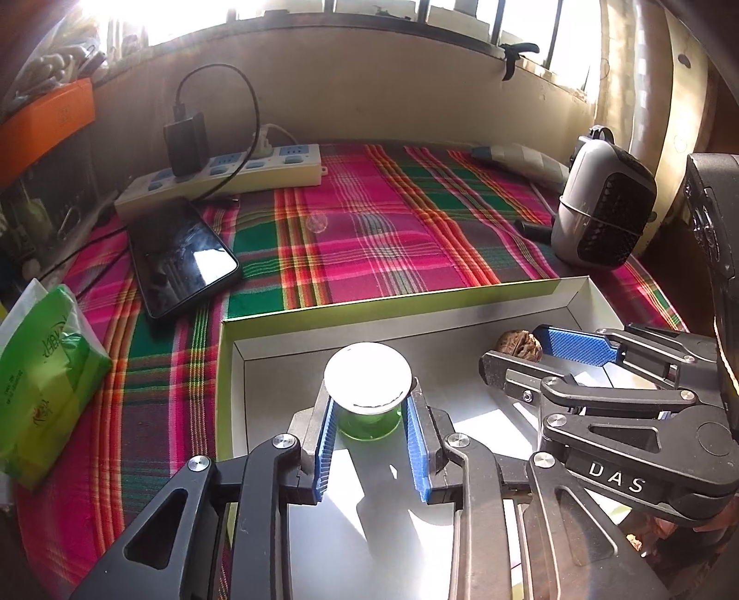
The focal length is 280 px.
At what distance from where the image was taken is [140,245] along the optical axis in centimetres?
18.8

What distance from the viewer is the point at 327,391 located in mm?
107

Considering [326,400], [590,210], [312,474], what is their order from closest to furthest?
[312,474] → [326,400] → [590,210]

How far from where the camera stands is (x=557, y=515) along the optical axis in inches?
1.69

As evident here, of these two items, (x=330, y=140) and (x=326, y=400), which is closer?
(x=326, y=400)

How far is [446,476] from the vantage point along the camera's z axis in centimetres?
6.8

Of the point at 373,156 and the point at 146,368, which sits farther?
the point at 373,156

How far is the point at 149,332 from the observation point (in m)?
0.148

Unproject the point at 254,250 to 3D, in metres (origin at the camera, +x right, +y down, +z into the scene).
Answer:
(-0.087, -0.049, 0.201)

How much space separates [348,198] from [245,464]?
0.251 meters

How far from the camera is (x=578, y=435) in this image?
6.1 centimetres

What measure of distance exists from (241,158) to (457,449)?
13.31 inches

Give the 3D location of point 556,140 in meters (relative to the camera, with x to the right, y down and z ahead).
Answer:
(0.408, -0.379, 0.432)

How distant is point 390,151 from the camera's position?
36.8 centimetres

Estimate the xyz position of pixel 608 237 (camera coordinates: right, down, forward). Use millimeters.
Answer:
(233, -74, 196)

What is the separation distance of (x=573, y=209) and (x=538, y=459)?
0.757ft

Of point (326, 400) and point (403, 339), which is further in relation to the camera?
point (403, 339)

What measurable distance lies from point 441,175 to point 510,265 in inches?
7.07

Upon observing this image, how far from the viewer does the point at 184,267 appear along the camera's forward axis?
0.174m

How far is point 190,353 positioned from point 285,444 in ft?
0.346

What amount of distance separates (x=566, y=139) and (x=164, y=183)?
739 mm

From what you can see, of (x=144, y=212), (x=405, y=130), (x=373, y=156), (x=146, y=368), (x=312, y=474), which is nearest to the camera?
(x=312, y=474)

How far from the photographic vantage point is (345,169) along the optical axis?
31.2 centimetres
